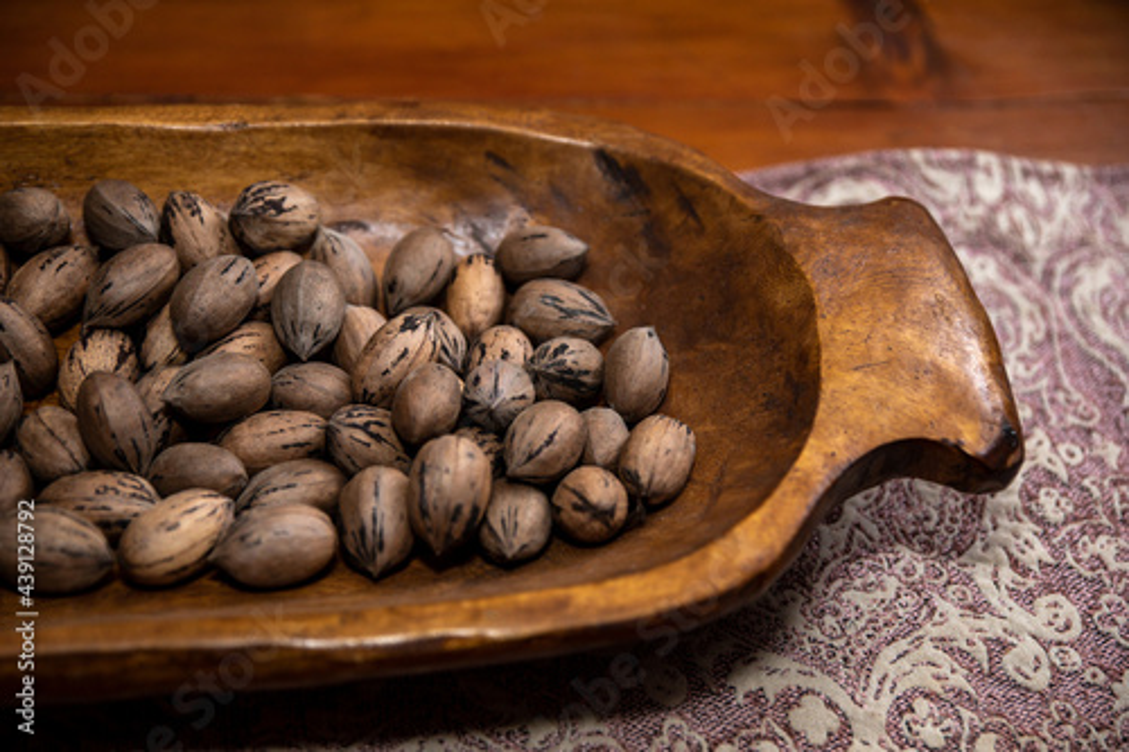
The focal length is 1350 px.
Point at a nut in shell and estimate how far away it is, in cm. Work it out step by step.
Location: (276, 545)
Edges: (213, 558), (335, 534)
Span in the image = √((335 − 213)² + (558 − 534)²) = 124 px
Real span ≈ 3.6 cm
Distance from the camera = focal length × real span ÷ span in the image = 1350 × 3.6 ÷ 124 = 39.2 cm
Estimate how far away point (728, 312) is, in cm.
46.4
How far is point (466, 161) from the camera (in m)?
0.50
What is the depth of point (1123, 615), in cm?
44.7
